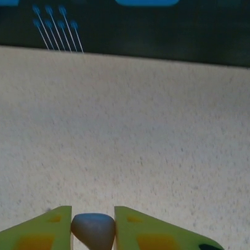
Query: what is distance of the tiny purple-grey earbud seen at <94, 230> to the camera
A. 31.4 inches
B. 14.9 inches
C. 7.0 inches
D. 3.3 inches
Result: D. 3.3 inches
